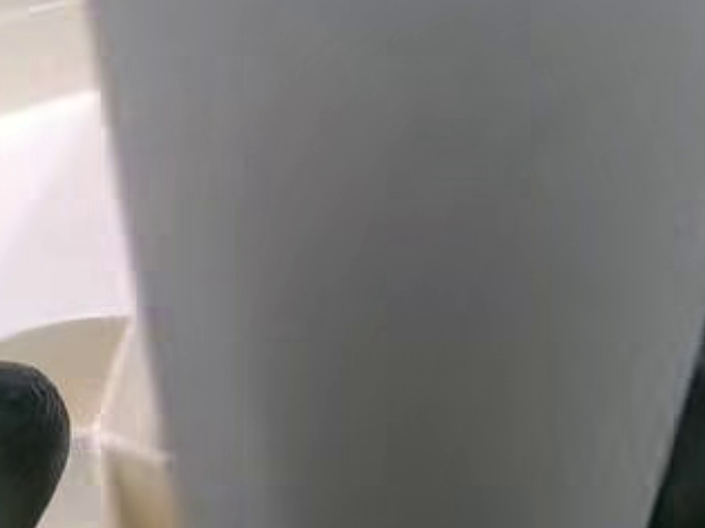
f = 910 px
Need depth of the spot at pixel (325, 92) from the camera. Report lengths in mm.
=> Approximately 39 millimeters.
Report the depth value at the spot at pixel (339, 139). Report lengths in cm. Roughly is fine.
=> Approximately 4 centimeters.
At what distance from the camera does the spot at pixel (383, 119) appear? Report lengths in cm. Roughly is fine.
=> Approximately 4 centimeters.
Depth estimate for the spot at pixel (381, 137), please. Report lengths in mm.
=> Approximately 40 millimeters.
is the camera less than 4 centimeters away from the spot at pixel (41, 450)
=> No.
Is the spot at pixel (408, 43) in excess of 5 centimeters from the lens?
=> No.
